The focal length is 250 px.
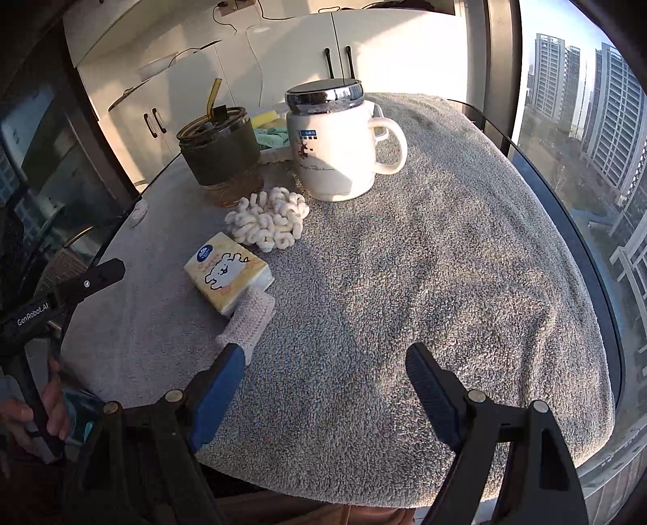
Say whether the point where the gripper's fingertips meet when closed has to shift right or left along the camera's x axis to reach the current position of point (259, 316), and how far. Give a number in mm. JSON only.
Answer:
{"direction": "left", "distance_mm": 47}

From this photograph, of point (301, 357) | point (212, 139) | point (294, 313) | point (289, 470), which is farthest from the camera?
point (212, 139)

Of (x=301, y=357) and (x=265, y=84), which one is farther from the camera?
(x=265, y=84)

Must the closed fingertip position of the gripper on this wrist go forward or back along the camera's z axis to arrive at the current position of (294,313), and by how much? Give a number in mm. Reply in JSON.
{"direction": "forward", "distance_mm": 56}

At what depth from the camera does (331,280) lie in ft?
0.647

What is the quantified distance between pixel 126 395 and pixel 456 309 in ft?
0.980

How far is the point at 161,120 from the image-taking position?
0.689 meters

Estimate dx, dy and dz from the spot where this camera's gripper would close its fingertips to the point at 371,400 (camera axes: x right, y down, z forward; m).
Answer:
(0.028, 0.038, 0.010)

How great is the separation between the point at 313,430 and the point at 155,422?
0.105m

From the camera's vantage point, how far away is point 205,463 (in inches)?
4.93

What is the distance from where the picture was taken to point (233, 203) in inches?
11.18

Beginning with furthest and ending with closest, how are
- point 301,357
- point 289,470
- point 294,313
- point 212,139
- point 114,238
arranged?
point 114,238, point 212,139, point 294,313, point 301,357, point 289,470

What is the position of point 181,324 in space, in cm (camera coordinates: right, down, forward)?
(-13.0, 4.0, 19.6)

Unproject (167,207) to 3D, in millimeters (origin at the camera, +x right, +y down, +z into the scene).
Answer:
(-255, -119, 333)

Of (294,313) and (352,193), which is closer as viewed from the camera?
(294,313)

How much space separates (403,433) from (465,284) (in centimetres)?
12.1

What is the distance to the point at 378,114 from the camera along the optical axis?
0.334 meters

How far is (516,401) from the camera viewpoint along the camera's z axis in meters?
0.115

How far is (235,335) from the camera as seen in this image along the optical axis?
16.0 centimetres

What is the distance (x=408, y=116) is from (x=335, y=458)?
52.7 centimetres

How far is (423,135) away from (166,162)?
108.2 centimetres

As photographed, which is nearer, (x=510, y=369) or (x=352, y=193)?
(x=510, y=369)

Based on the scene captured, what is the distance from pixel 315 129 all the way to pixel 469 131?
1.092ft

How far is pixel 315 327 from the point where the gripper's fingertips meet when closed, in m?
0.048

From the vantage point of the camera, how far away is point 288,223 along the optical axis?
0.701 feet

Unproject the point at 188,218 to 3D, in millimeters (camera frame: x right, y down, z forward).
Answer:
(-185, -85, 294)

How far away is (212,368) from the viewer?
86 millimetres
